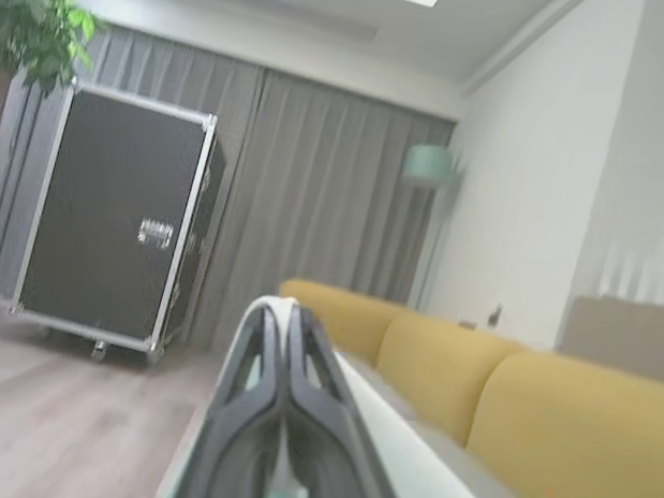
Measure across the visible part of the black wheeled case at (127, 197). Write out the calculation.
Actual size ~ 118.2 cm
Opposite edges: (91, 338), (153, 99)
Size in the image = sqrt((153 - 91)**2 + (338 - 99)**2) = 247 px
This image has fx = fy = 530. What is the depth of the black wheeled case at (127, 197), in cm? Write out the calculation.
Depth = focal length * actual size / size in the image = 530 * 118.2 / 247 = 253.6 cm
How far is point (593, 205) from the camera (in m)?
1.837
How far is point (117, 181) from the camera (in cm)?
250.4
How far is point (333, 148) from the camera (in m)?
3.713
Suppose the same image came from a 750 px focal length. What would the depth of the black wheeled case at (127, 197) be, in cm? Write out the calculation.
Depth = focal length * actual size / size in the image = 750 * 118.2 / 247 = 358.9 cm
